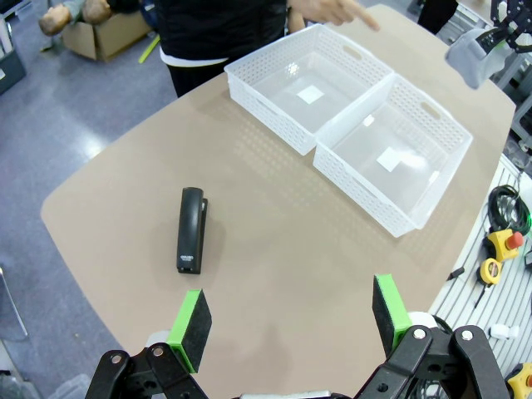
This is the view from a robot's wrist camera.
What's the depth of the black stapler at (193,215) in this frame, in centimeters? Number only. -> 40.1
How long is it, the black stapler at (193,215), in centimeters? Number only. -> 11.8
